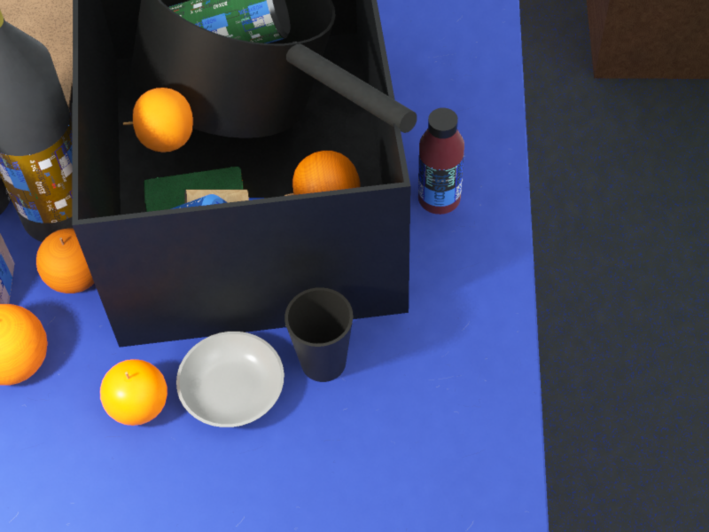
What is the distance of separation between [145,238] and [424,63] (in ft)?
1.62

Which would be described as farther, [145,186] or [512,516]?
[145,186]

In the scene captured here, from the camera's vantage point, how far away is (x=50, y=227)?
1.32 metres

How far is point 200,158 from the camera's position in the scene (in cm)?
140.1

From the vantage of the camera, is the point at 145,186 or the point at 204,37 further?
the point at 145,186

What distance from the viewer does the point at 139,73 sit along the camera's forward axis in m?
1.29

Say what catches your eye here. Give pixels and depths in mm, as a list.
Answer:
- bowl (229, 379): 1246 mm
- pot (249, 72): 1234 mm

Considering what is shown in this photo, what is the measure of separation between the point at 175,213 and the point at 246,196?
17.5cm

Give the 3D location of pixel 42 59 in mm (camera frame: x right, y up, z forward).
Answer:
(-292, 193, 1165)

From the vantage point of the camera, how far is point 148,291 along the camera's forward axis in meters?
1.19

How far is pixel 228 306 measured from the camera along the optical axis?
1.23 metres

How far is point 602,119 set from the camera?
255.3 centimetres

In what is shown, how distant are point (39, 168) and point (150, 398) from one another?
258 mm

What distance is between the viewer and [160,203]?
52.62 inches

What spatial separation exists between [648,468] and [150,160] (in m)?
1.14

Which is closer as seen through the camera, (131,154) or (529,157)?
(131,154)

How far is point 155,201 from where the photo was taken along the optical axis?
133.8 centimetres

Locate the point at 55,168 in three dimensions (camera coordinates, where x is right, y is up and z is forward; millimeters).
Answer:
(-300, 98, 1247)
